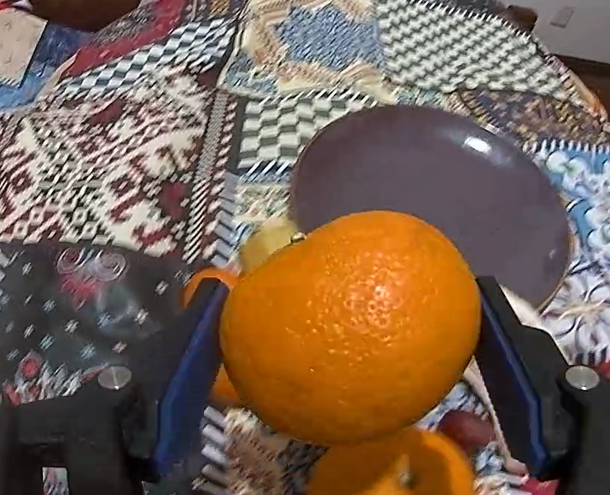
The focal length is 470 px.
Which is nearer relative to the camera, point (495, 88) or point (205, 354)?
point (205, 354)

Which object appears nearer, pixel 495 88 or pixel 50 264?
pixel 50 264

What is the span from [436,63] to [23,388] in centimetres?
50.8

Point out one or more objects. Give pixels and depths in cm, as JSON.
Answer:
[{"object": "patchwork quilt", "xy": [106, 150], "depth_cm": 29.7}, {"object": "reddish fruit", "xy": [463, 428], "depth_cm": 20.3}]

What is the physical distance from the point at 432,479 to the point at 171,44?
1.557 ft

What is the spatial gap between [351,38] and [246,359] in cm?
46.5

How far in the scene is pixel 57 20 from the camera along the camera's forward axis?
77.0 centimetres

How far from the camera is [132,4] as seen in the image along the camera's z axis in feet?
2.516

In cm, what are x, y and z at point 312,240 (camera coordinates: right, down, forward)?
(0.2, -0.1, 10.2)

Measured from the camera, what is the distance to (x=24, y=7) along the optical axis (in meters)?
0.734

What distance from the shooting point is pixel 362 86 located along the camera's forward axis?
16.39 inches

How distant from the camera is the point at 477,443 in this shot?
0.201 metres

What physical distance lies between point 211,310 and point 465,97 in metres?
0.426

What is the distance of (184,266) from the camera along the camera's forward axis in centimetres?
25.9

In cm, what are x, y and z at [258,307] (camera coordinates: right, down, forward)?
(-1.0, 1.2, 9.4)

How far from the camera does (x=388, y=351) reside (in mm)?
85

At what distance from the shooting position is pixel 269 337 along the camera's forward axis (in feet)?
0.296

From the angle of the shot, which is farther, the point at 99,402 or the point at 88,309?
the point at 88,309
